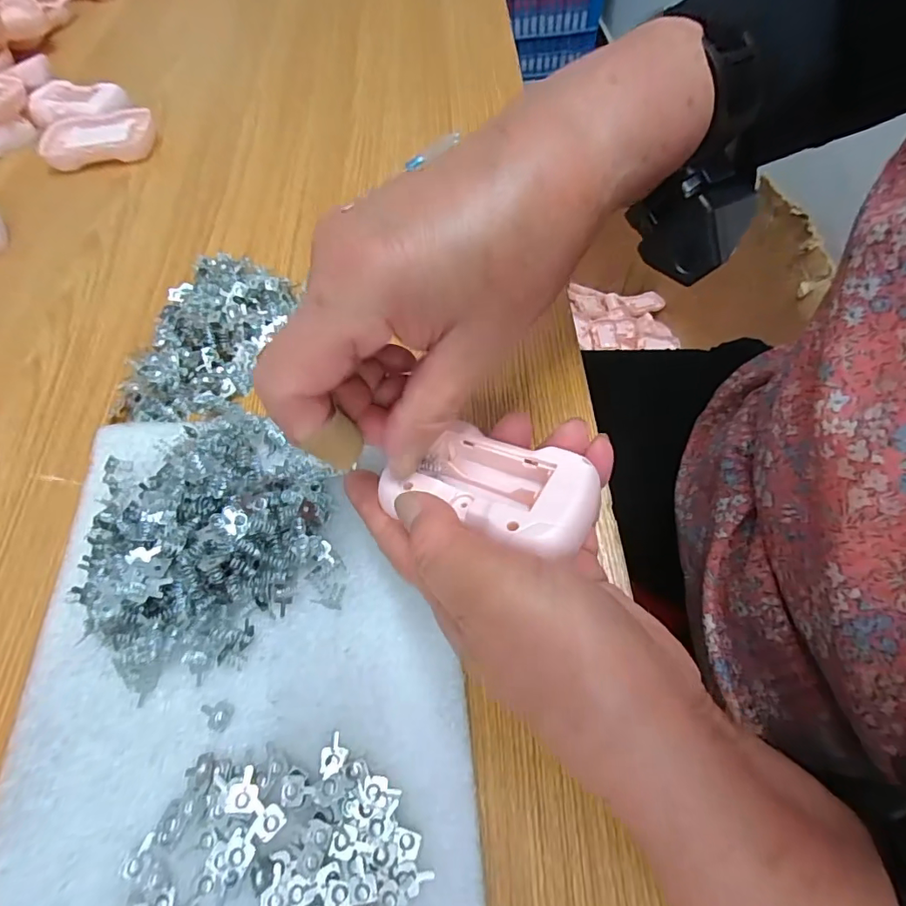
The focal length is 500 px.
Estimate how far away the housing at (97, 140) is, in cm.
42.1
